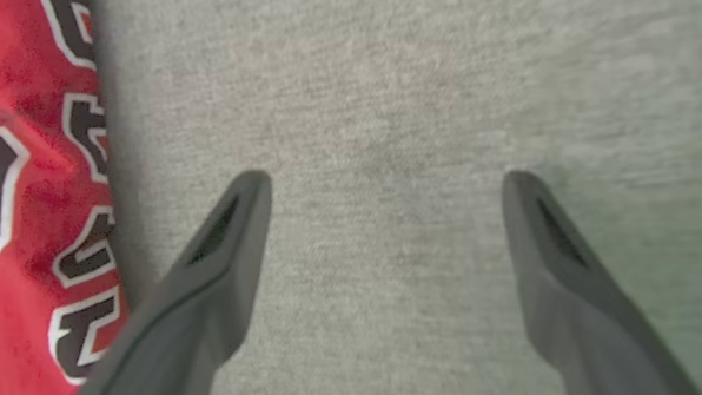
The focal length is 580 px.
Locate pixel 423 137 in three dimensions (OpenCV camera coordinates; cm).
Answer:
(1.5, -1.3, 11.9)

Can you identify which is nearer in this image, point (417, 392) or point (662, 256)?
point (662, 256)

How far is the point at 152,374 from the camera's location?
0.235 ft

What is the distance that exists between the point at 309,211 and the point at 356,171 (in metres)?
0.02

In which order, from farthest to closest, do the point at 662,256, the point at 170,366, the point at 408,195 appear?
the point at 408,195, the point at 662,256, the point at 170,366

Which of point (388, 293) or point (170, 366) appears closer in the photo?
point (170, 366)

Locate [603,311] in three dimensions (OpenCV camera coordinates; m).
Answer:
(0.033, 0.015, 0.075)

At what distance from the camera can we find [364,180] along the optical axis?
0.13 m

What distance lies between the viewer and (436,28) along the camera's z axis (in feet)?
0.38

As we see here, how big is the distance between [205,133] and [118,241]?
0.172 ft

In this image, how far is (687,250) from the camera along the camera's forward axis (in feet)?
0.32

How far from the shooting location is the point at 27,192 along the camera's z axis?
0.15 meters

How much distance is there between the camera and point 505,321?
116mm

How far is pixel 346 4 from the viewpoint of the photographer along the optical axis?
4.91 inches

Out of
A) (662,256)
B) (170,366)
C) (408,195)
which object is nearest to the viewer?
(170,366)

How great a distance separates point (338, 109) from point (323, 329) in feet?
0.18

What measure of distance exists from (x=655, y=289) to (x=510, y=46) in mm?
51

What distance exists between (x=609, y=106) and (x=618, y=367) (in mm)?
49

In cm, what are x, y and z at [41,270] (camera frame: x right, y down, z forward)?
(-8.3, 1.9, 15.9)

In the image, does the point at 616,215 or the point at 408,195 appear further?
the point at 408,195

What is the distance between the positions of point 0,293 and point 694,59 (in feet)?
0.60

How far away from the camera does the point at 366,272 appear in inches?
5.24

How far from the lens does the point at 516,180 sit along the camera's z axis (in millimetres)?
98
